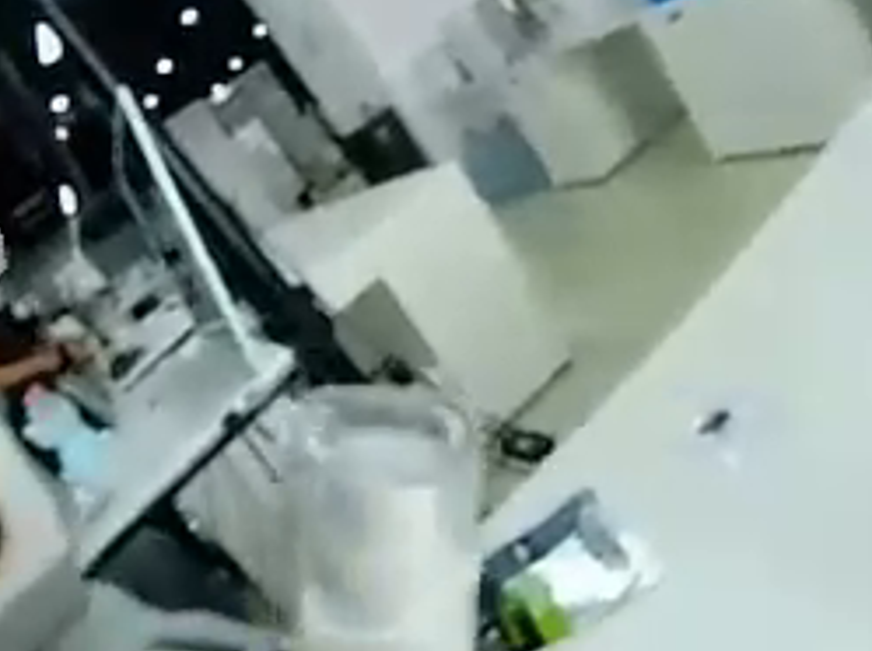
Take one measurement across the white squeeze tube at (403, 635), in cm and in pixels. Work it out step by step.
Actual size ≈ 2.7 cm
Opposite edges: (295, 635), (474, 635)
Size in the image = 474 − 295 = 179 px
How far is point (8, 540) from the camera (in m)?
0.15
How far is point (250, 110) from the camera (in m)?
5.30
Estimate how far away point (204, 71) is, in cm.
520.1
